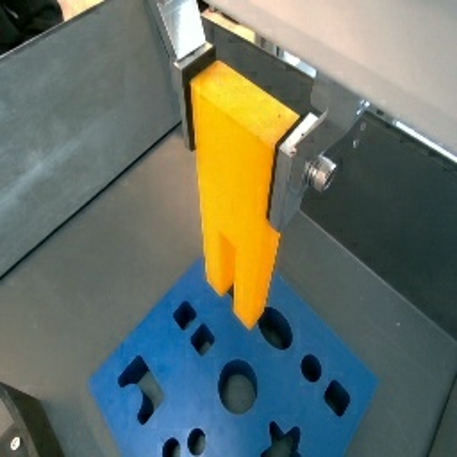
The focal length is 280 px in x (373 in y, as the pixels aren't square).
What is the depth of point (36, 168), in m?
0.45
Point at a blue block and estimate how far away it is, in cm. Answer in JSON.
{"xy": [307, 386], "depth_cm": 29.7}
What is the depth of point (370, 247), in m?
0.40
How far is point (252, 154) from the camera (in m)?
0.12
